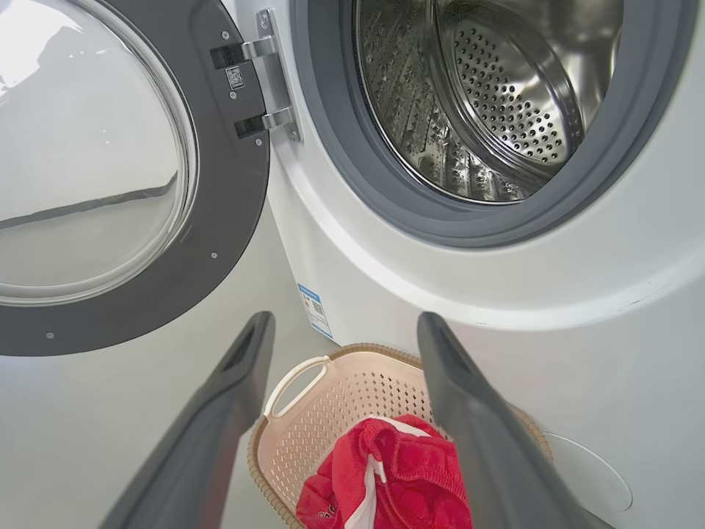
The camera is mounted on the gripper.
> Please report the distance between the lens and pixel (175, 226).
400 mm.
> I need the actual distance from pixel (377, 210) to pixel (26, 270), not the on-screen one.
373 mm.
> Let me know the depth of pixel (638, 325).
234 mm.
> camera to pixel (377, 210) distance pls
387 mm.
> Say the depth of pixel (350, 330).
553 mm.
